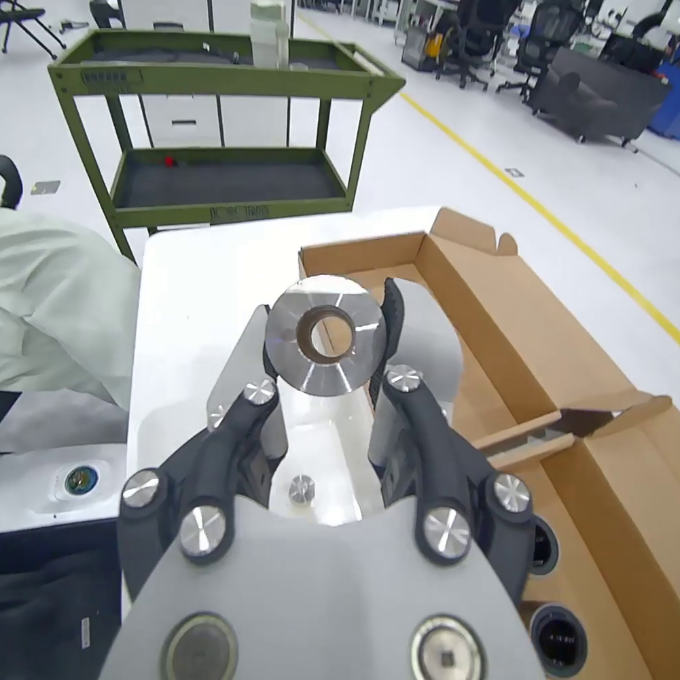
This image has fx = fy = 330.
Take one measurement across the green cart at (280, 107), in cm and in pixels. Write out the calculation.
Real size: about 73.2 cm
Endpoints: (79, 151), (403, 81)
Size in the image = sqrt((403 - 79)^2 + (151 - 81)^2) = 331 px
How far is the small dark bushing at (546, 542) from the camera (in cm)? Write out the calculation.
Real size: about 3.9 cm
Endpoints: (543, 574), (548, 524)
Size in the image = sqrt((548 - 543)^2 + (574 - 524)^2) = 50 px
Depth = focal length * real size / size in the image = 330 * 3.9 / 50 = 25.7 cm
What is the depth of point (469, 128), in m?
2.748
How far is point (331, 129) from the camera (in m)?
2.315
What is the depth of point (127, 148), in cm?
96.4
